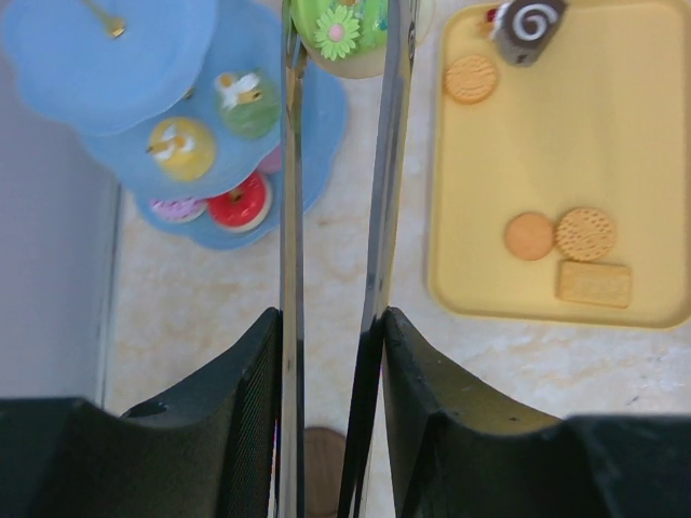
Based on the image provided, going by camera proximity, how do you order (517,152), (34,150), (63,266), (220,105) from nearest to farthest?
(220,105), (517,152), (34,150), (63,266)

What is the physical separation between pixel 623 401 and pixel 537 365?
7.3cm

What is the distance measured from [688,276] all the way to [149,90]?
445mm

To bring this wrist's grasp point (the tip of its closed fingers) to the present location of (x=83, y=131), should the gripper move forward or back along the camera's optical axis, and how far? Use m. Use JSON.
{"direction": "forward", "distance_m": 0.152}

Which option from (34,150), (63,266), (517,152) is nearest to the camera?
(517,152)

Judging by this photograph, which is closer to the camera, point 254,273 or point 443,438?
point 443,438

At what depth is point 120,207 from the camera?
1.785 feet

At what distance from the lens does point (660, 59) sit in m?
0.426

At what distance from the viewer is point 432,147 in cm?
46.4

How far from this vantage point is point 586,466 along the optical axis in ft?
0.123

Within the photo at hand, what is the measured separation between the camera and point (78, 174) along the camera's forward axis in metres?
0.546

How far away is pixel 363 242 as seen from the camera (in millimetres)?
466

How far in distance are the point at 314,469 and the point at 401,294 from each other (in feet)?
0.611

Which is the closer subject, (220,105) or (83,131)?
(83,131)

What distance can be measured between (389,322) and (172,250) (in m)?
0.432

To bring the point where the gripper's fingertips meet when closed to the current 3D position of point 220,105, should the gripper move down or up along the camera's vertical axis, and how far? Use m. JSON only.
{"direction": "up", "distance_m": 0.144}

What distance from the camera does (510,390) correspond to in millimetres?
419

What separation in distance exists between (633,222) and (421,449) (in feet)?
1.352

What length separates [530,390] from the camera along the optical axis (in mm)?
416

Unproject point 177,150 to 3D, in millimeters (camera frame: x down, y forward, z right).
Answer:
(-90, 381, -139)

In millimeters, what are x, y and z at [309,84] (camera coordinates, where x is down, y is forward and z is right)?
(-184, 490, -38)

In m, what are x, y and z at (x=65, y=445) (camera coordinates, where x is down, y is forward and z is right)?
(0.013, 0.032, -0.020)

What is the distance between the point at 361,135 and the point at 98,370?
0.395 m

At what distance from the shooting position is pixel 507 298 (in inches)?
16.84

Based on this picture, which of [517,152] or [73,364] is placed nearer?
[517,152]

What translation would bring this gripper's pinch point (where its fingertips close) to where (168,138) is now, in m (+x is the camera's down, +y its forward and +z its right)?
(-0.118, 0.228, -0.141)

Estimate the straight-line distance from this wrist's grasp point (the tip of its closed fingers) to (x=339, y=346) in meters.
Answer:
0.316
